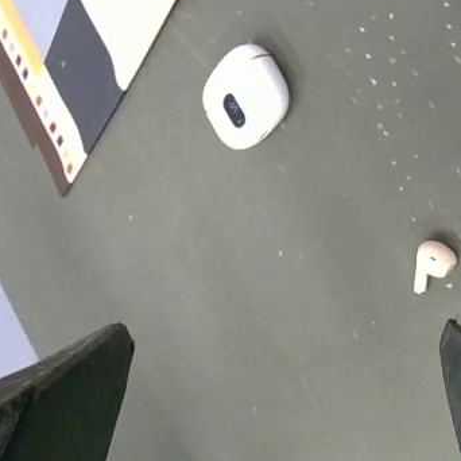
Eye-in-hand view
1. How far is it from the fingertips to the charging case located at <247, 96>?
approx. 162 mm
2. what's the side-to-side gap from the fingers to the white earbud located at <436, 259>
right: 66 mm
3. For this image, determine the depth of the white earbud located at <436, 259>.
approx. 239 mm
